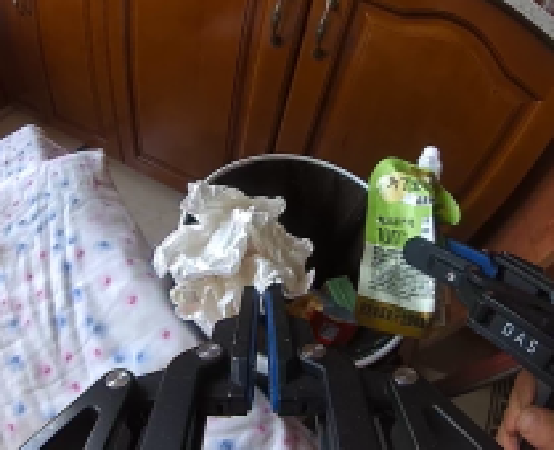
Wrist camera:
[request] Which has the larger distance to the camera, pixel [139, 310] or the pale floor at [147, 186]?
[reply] pale floor at [147, 186]
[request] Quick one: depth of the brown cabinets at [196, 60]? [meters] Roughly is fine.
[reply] 0.48
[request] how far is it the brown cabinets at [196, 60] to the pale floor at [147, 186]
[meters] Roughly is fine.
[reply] 0.44
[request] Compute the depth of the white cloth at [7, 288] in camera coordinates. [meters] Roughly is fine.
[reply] 0.16
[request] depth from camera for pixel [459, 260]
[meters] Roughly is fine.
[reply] 0.14
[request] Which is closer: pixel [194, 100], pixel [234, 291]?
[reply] pixel [234, 291]
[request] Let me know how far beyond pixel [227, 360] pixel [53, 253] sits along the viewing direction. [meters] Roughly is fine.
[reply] 0.11
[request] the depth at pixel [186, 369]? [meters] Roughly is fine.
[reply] 0.07
